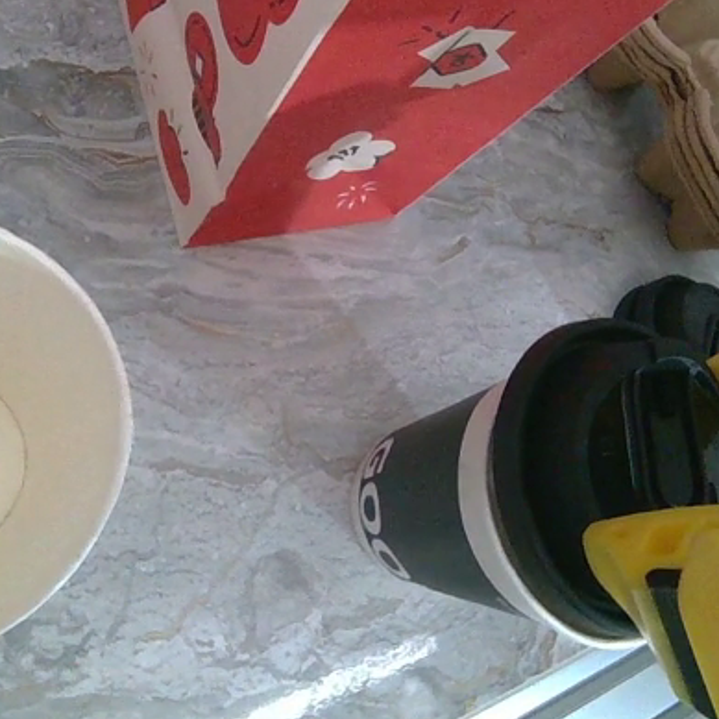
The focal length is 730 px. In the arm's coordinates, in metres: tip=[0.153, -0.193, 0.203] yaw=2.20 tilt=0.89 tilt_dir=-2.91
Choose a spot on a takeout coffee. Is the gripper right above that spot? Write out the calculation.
Takeout coffee: at (560, 453)
Spot straight below the gripper: (91, 564)
Offset right in the picture ~ 0.096 m
Offset up in the picture ~ 0.028 m
Picture right, in the arm's axes = (cos(yaw), sin(yaw)) = (cos(2.20), sin(2.20)) = (-0.589, 0.808)
Picture up, in the arm's axes = (-sin(yaw), cos(yaw)) = (-0.808, -0.589)
Move = offset right * picture right + offset up * picture up = 0.096 * (-0.589, 0.808) + 0.028 * (-0.808, -0.589) = (-0.079, 0.061) m
Target = tip + move = (0.153, -0.193) + (-0.079, 0.061) = (0.074, -0.132) m
Length of the move = sqrt((-0.079)**2 + 0.061**2) = 0.100 m
Lined up (within 0.02 m)? 0.100 >= 0.02, so no
